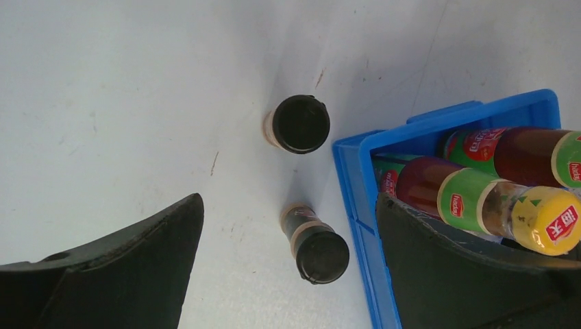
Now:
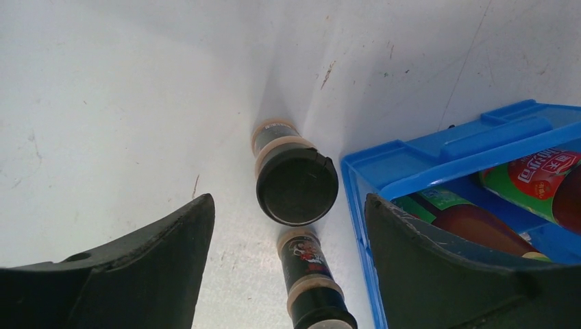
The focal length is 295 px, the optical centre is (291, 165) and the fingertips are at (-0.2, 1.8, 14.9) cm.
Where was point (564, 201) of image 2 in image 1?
[500, 156]
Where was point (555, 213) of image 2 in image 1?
[497, 169]
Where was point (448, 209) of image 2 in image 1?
[414, 159]
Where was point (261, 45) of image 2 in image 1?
[271, 55]
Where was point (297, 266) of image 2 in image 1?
[298, 219]
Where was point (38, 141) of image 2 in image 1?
[96, 117]
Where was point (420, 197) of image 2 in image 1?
[394, 159]
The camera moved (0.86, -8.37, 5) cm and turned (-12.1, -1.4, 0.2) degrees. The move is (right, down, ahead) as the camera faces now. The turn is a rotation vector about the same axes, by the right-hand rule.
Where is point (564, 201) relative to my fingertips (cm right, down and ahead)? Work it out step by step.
In image 1: (500, 156)
Lens distortion: small
Corrected for the turn = (500, 156) rotated by (12.1, 1.4, -0.2) degrees = (517, 91)
Shift in y = 91 − 201 = -110 px
Pixels from centre = 91 − 165 = -74 px
Depth = (focal length × move down − pixels from centre × move ahead) ÷ shift = (295 × (-8.37) − (-74) × 5) ÷ (-110) = (-2469.15 − (-370)) ÷ (-110) = -2099.15 ÷ (-110) = 19.1 cm
Right of the camera = (x − centre x) × depth ÷ focal length = (564 − 291) × 19.1 ÷ 295 = 17.7 cm
Down from the camera = (y − centre y) × depth ÷ focal length = (201 − 165) × 19.1 ÷ 295 = 2.3 cm
Offset = (right, down, depth) − fingertips = (17.7, 2.3, 19.1) − (-0.2, 1.8, 14.9) = (17.9, 0.5, 4.2) cm
Would the fingertips close on that exact spot? no
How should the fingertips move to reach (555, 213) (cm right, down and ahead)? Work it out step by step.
In image 1: (497, 169)
Lens distortion: small
Corrected for the turn = (497, 169) rotated by (12.1, 1.4, -0.2) degrees = (512, 105)
Shift in y = 105 − 213 = -108 px
Pixels from centre = 105 − 165 = -60 px
Depth = (focal length × move down − pixels from centre × move ahead) ÷ shift = (295 × (-8.37) − (-60) × 5) ÷ (-108) = (-2469.15 − (-300)) ÷ (-108) = -2169.15 ÷ (-108) = 20.1 cm
Right of the camera ≈ 18.2 cm
Down from the camera ≈ 3.3 cm
Offset = (right, down, depth) − fingertips = (18.2, 3.3, 20.1) − (-0.2, 1.8, 14.9) = (18.4, 1.5, 5.2) cm
Would the fingertips close on that exact spot? no
